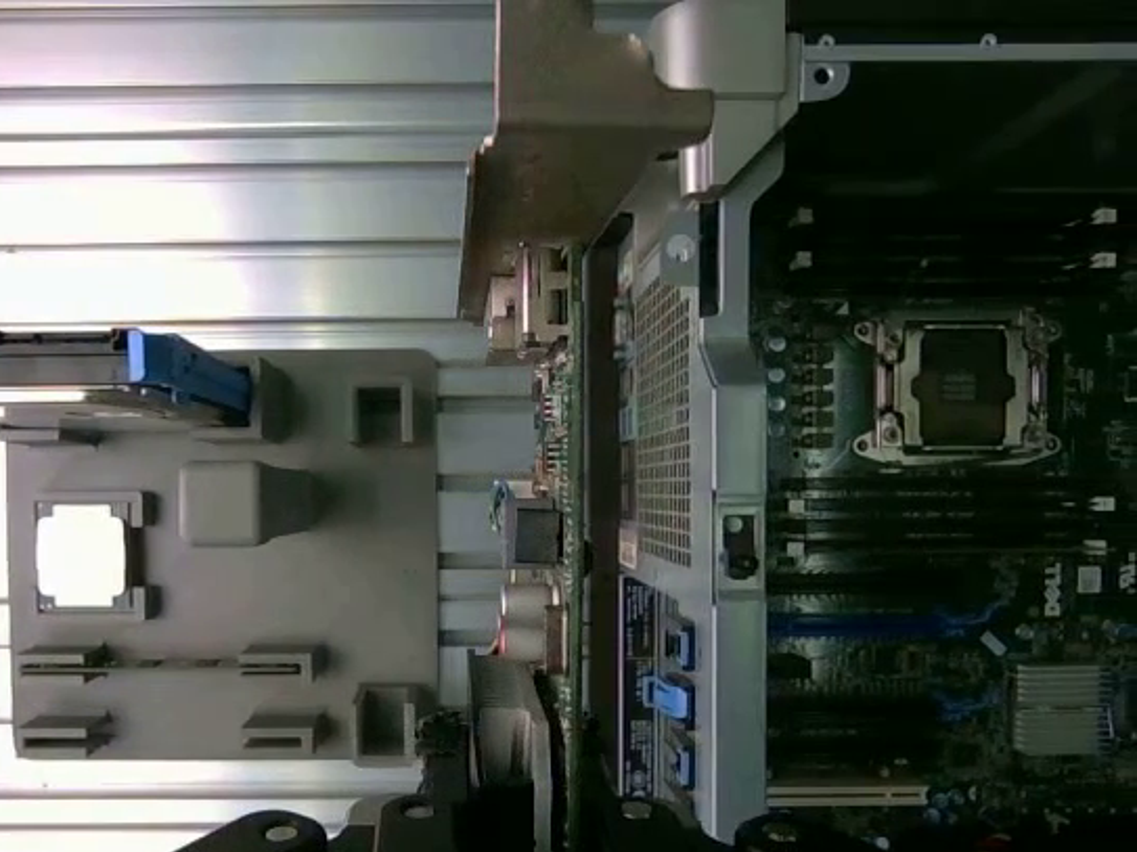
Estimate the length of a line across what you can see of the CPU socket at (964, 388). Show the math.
Real span: about 8.4 cm
Edges: (876, 388), (1045, 388)
Span in pixels = 1045 - 876 = 169 px
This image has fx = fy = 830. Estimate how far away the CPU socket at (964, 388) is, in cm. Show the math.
Distance from the camera = focal length * real span / span in pixels = 830 * 8.4 / 169 = 41.3 cm
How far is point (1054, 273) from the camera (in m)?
0.395
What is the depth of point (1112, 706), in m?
0.403
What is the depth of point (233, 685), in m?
0.417
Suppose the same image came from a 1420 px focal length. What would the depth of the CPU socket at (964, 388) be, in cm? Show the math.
Distance from the camera = focal length * real span / span in pixels = 1420 * 8.4 / 169 = 70.6 cm
